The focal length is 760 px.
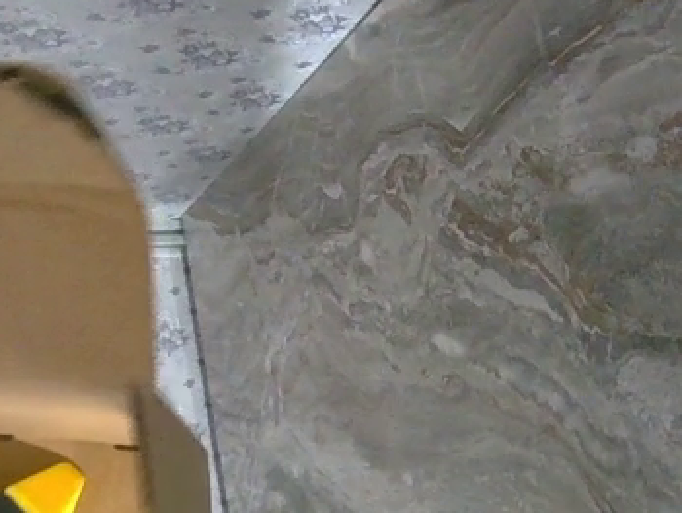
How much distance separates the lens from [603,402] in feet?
1.328

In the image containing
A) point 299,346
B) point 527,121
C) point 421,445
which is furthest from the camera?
point 299,346

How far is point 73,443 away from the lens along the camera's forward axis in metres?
0.411

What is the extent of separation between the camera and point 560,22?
1.394 feet

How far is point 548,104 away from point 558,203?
0.056 m

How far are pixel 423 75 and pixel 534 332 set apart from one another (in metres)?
0.194

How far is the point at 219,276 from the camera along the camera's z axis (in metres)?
0.834

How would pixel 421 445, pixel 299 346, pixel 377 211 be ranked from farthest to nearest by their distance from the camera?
1. pixel 299 346
2. pixel 377 211
3. pixel 421 445

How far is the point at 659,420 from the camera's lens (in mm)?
377

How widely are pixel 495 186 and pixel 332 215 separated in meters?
0.190

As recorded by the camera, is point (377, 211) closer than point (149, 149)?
Yes

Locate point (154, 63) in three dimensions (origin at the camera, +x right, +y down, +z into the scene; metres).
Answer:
(-0.143, -0.147, 0.587)

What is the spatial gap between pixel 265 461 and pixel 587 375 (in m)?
0.426

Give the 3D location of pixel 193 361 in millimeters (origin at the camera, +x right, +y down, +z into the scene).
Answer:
(-179, 128, 915)

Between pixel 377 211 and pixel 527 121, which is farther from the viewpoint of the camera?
pixel 377 211

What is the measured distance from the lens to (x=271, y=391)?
0.737 meters

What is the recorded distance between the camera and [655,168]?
1.234 feet

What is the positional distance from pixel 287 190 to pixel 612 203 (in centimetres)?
35.3

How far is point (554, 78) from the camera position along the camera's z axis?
43.0cm

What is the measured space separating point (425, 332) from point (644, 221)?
0.617 ft

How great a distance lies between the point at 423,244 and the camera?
53.1 centimetres

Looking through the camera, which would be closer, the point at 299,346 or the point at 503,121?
the point at 503,121

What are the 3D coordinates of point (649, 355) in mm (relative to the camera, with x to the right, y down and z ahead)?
(154, 50, 380)
